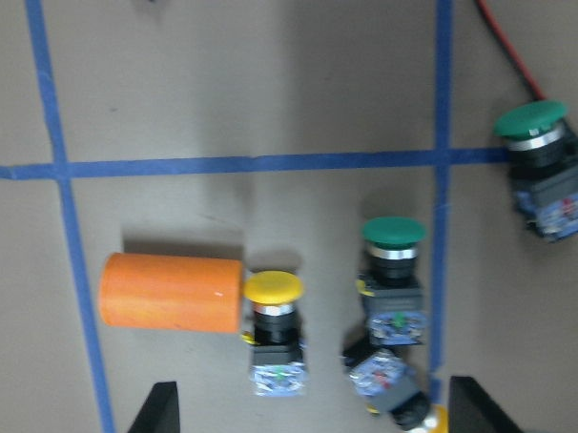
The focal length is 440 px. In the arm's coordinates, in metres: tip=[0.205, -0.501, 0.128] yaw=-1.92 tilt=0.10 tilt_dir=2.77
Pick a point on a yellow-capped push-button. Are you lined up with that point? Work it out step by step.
Yellow-capped push-button: at (271, 286)
Going straight down, the gripper lands at: (296, 279)
Error right in the picture ≈ -0.016 m
Error up in the picture ≈ -0.003 m
Picture right, in the arm's axes = (cos(yaw), sin(yaw)) = (cos(-1.92), sin(-1.92)) = (-0.342, -0.940)
Picture up, in the arm's axes = (-sin(yaw), cos(yaw)) = (0.940, -0.342)
Move = error right × picture right + error up × picture up = -0.016 × (-0.342, -0.940) + (-0.003) × (0.940, -0.342) = (0.003, 0.016) m
New position = tip + move = (0.205, -0.501) + (0.003, 0.016) = (0.208, -0.485) m
Length of the move = √(0.003² + 0.016²) = 0.016 m
Lined up (within 0.02 m)? 0.016 < 0.02, so yes
